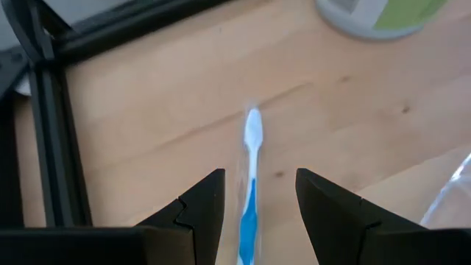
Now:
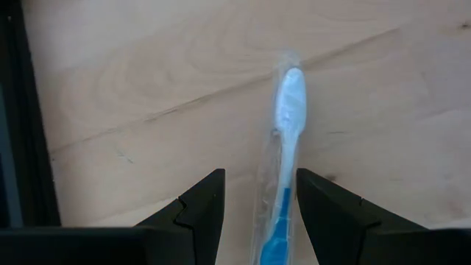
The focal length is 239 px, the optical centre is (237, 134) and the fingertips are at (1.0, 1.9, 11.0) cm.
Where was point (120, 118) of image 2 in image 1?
[136, 148]
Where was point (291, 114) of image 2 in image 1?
[253, 136]
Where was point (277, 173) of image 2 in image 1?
[247, 172]
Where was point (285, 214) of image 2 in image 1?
[253, 193]
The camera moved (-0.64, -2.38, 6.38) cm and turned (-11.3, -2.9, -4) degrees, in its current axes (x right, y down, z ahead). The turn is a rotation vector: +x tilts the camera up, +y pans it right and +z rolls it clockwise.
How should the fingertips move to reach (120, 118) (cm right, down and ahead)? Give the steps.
In image 1: (136, 148)
Lens distortion: small
Without the rotation = (136, 148) rotated by (11.3, 2.9, 4) degrees = (150, 94)
Shift in x = 150 - 120 = 30 px
Pixels from centre = 150 - 237 = -87 px
Depth = (focal length * move right - pixels from centre * move ahead) / shift = (239 * (-0.64) - (-87) * 6.38) / 30 = (-152.96 - (-555.06)) / 30 = 402.1 / 30 = 13.4 cm
Right of the camera = (x - centre x) * depth / focal length = (120 - 237) * 13.4 / 239 = -6.6 cm
Down from the camera = (y - centre y) * depth / focal length = (118 - 134) * 13.4 / 239 = -0.9 cm
Offset = (right, down, depth) - fingertips = (-6.6, -0.9, 13.4) - (1.0, 1.9, 11.0) = (-7.6, -2.8, 2.4) cm
Between the fingers? no
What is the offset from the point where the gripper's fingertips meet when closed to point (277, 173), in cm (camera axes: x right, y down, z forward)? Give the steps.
In image 1: (247, 172)
Lens distortion: small
Without the rotation = (247, 172) rotated by (11.3, 2.9, 4) degrees = (258, 126)
Shift in y = 126 - 173 = -47 px
Pixels from centre = 126 - 134 = -8 px
Depth = (focal length * move down - pixels from centre * move ahead) / shift = (239 * (-2.38) - (-8) * 6.38) / (-47) = (-568.82 - (-51.04)) / (-47) = -517.78 / (-47) = 11.0 cm
Right of the camera = (x - centre x) * depth / focal length = (277 - 237) * 11.0 / 239 = 1.8 cm
Down from the camera = (y - centre y) * depth / focal length = (173 - 134) * 11.0 / 239 = 1.8 cm
Offset = (right, down, depth) - fingertips = (1.8, 1.8, 11.0) - (1.0, 1.9, 11.0) = (0.8, -0.1, 0.0) cm
Between the fingers? yes
